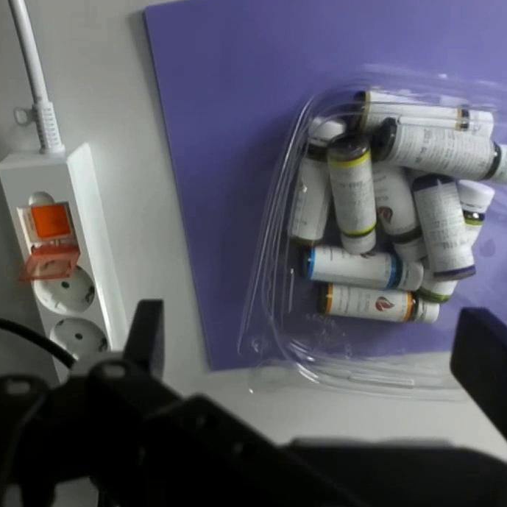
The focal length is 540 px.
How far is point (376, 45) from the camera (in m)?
0.31
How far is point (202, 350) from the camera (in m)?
0.41
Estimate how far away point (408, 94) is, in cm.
31.9
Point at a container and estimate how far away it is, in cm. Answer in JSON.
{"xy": [346, 353], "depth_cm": 40.4}
